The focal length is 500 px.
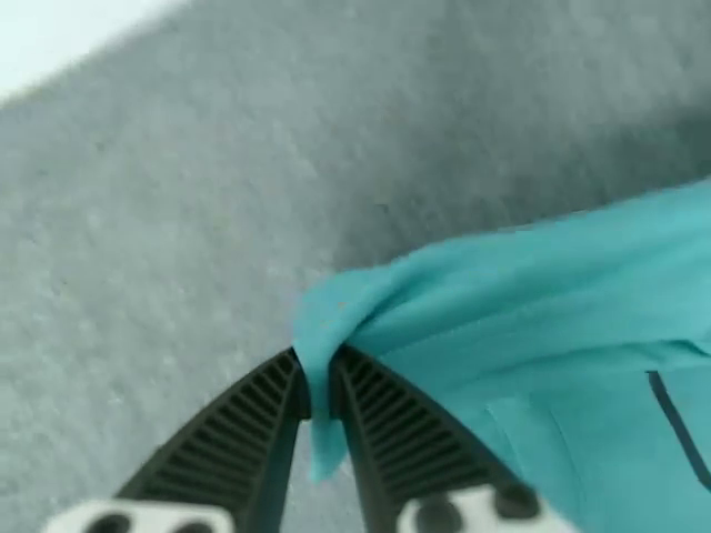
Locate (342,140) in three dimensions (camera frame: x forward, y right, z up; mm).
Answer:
(233, -5, 59)

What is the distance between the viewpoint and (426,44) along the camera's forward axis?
0.230 m

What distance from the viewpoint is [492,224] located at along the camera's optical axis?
215mm

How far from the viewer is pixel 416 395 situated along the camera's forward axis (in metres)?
0.107

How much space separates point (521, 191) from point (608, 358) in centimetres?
7.6

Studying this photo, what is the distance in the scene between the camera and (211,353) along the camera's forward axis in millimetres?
233

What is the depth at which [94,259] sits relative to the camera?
25.0 cm

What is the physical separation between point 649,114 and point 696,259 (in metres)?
0.078

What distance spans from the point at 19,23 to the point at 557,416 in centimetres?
29.5

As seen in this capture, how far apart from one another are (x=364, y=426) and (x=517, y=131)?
0.537 ft

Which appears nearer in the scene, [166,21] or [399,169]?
[399,169]

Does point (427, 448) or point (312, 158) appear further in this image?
point (312, 158)

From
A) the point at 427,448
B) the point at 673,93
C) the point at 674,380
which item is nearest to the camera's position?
the point at 427,448

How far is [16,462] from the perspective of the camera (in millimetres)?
248

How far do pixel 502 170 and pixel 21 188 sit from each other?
24.3cm

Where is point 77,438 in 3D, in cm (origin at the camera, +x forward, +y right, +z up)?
(24.2, -13.3, -8.2)

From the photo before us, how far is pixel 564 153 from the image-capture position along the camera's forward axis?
213 millimetres

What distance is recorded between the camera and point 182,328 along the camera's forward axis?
0.780 ft

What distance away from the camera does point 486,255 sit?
15.4cm

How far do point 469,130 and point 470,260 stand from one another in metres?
0.091

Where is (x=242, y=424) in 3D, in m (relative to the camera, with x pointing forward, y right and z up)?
(0.098, -0.022, -0.031)

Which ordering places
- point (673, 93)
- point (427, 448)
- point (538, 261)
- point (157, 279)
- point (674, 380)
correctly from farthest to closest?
point (157, 279)
point (673, 93)
point (674, 380)
point (538, 261)
point (427, 448)

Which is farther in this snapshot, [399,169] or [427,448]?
[399,169]
